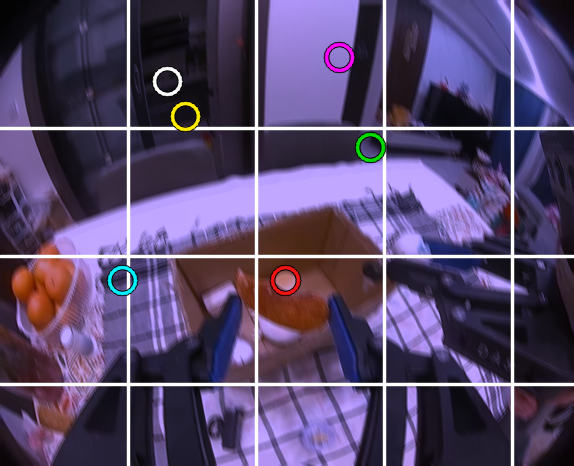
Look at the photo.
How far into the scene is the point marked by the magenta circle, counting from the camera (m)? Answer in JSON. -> {"answer_m": 1.02}
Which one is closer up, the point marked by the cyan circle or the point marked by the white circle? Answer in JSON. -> {"answer": "point marked by the cyan circle"}
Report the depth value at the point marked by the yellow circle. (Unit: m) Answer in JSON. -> {"answer_m": 2.52}
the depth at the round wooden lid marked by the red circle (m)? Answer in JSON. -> {"answer_m": 0.34}
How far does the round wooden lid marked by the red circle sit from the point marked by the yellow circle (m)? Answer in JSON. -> {"answer_m": 3.19}
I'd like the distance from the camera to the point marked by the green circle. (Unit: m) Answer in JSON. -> {"answer_m": 2.47}
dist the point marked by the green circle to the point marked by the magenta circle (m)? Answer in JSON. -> {"answer_m": 1.62}
